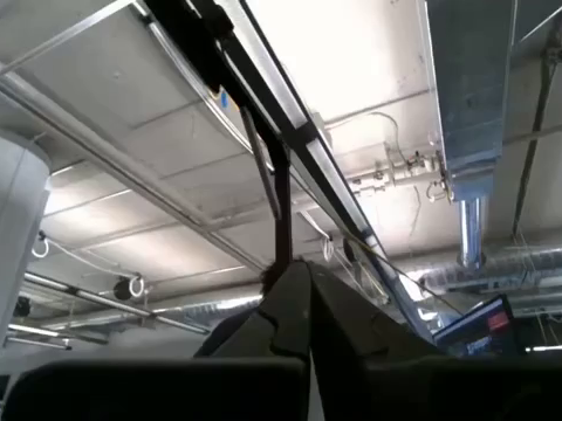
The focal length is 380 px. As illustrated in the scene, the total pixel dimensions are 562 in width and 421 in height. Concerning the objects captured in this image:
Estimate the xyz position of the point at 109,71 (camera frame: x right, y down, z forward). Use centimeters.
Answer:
(-69.0, -55.8, 150.6)

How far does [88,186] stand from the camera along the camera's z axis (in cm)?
210.9

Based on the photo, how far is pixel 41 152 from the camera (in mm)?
1797

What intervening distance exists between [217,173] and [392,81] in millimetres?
1016

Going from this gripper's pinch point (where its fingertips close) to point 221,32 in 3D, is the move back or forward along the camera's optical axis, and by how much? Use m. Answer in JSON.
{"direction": "forward", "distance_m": 0.500}

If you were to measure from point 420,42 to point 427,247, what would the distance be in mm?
1731

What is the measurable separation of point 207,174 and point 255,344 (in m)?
2.086

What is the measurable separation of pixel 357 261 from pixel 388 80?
1719mm

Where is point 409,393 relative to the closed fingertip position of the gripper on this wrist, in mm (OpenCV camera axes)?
(6, 2, -66)

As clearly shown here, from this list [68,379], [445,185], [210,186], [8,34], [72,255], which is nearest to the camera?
[68,379]

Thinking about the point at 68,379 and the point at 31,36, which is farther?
the point at 31,36

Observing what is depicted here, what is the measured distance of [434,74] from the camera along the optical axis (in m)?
1.290

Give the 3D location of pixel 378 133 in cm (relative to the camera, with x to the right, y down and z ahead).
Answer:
(48.1, -37.8, 187.5)

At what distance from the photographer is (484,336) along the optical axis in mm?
1152

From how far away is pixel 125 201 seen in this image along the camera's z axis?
7.396 ft

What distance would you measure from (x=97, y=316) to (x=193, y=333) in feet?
2.963

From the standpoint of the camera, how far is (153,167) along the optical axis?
201.8 centimetres

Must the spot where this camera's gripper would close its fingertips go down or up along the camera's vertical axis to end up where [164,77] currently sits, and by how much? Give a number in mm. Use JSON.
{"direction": "up", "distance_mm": 563}

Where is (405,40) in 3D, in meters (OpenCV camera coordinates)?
(0.473, -0.646, 1.439)

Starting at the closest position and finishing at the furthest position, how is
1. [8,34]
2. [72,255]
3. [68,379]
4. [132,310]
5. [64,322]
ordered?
[68,379] → [8,34] → [72,255] → [132,310] → [64,322]

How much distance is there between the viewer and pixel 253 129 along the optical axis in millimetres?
813

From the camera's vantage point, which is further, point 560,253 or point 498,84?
point 560,253

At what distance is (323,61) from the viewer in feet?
4.984

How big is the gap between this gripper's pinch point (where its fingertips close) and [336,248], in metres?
2.802

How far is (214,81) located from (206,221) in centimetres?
184.9

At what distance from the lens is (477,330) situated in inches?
46.78

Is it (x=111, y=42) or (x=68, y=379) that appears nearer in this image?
(x=68, y=379)
